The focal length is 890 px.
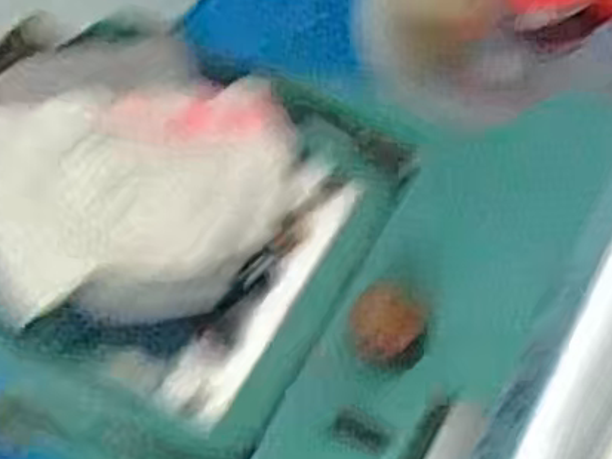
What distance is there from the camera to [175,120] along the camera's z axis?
435mm

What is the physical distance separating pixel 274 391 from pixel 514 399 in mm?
110

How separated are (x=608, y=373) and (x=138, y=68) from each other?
255 mm

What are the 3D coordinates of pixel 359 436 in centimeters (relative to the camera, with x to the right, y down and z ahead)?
(2.4, 8.9, 37.8)

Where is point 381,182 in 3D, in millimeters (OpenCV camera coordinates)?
(39, -23, 445)

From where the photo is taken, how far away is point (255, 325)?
16.67 inches

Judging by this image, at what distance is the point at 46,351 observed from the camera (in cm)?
40.3

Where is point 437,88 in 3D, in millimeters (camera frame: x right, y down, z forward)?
(103, -107, 684)

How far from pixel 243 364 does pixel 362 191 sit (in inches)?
3.97

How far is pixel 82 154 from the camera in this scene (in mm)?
424

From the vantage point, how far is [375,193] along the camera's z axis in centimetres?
44.3

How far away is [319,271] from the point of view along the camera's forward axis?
1.409 feet

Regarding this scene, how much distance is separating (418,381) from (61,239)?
6.40 inches

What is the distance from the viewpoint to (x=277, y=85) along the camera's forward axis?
0.449 metres

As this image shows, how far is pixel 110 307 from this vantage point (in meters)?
0.384

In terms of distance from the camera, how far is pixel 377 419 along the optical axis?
1.248 feet
